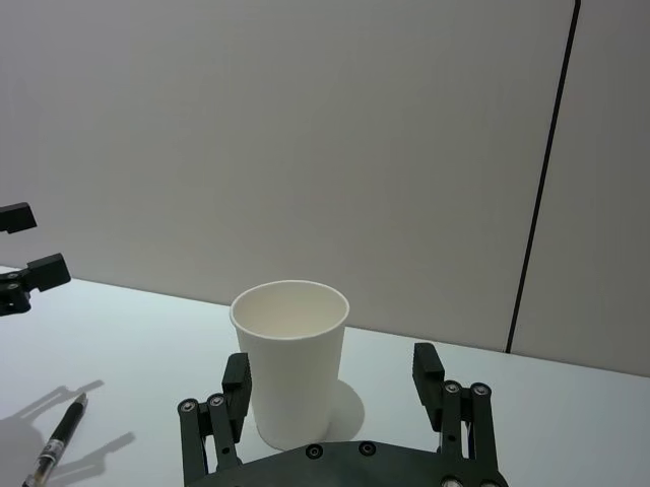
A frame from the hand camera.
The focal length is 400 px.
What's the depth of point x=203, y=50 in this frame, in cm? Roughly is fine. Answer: About 41 centimetres.
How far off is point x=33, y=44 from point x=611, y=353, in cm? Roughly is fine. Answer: Approximately 71 centimetres.
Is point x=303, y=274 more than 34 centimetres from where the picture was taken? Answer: Yes
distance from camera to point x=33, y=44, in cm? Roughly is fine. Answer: 46 centimetres or so.
